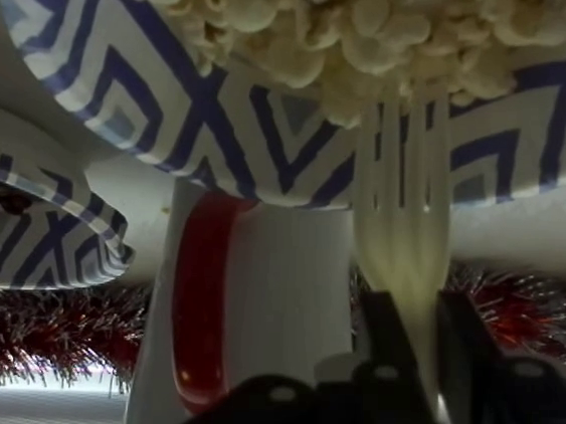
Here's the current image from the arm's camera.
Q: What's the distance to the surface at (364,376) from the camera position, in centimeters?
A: 12.4 cm.
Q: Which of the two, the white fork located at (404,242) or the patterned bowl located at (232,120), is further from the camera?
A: The patterned bowl.
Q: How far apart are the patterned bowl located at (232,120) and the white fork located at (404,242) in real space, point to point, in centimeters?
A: 6.4 cm.
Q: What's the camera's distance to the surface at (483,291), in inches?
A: 14.4 in.
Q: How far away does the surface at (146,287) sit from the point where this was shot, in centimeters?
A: 42.9 cm.
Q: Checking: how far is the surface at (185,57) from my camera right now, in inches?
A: 7.6 in.
